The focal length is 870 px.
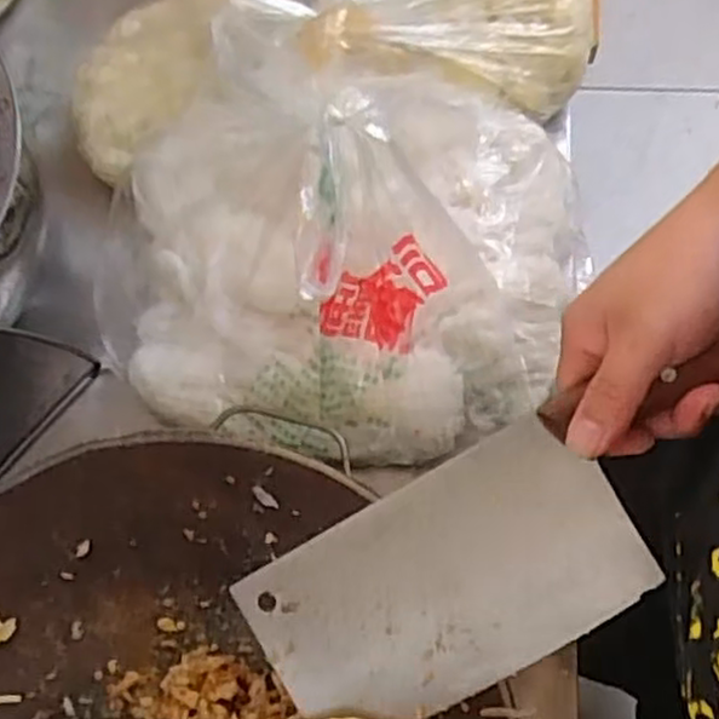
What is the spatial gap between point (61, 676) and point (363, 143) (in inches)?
13.25

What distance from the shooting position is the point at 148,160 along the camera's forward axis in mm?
547

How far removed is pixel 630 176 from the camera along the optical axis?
1437mm

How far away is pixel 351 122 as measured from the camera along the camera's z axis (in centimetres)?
44.0

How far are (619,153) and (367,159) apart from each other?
1.13 metres

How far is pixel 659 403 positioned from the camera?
1.264 feet

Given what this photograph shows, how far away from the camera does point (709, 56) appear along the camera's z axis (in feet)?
5.37

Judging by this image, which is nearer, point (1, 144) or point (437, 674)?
point (437, 674)

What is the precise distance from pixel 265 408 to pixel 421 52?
240 millimetres

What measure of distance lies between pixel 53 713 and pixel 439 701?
0.22 meters

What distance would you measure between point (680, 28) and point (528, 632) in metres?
1.51

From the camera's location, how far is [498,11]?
21.97 inches

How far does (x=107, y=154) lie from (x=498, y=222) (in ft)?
0.85

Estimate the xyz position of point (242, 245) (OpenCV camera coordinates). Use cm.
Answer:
(-6.9, -6.7, 53.7)

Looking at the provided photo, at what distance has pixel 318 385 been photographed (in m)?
0.52

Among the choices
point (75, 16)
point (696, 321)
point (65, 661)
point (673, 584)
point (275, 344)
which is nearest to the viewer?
point (696, 321)

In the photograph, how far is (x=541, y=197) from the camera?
1.843ft

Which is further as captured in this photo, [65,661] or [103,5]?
[103,5]

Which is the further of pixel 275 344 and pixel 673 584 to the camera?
pixel 275 344

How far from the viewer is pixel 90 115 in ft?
1.95

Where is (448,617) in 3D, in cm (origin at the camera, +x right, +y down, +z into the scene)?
(4.4, 12.7, 41.3)

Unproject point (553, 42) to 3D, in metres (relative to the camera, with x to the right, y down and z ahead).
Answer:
(0.125, -0.201, 0.565)

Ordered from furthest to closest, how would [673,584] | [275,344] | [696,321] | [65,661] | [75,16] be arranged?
[75,16], [275,344], [65,661], [673,584], [696,321]
